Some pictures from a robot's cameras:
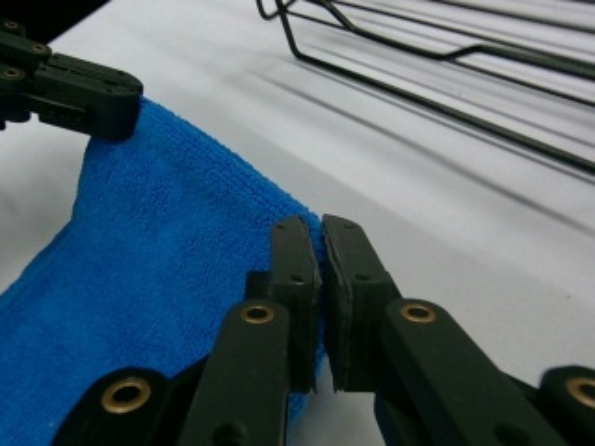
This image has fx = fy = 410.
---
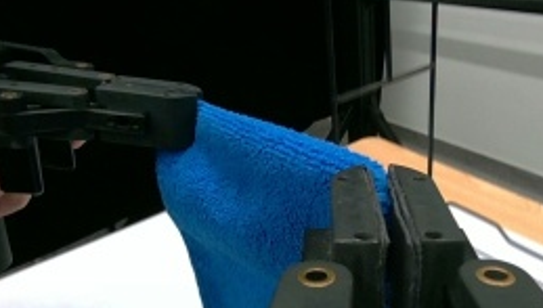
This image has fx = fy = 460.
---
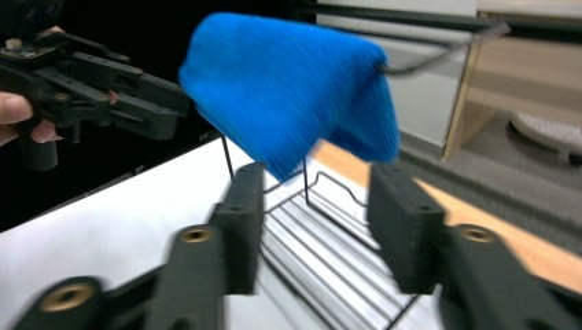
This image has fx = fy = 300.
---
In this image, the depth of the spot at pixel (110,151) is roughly 1390 millimeters.
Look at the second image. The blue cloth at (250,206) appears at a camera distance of 166 millimeters.
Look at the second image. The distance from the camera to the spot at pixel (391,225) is 93 millimeters.
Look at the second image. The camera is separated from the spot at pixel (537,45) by 1307 millimeters.
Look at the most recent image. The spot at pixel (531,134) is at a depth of 1439 millimeters.
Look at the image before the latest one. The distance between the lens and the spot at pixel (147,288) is 456 millimeters.
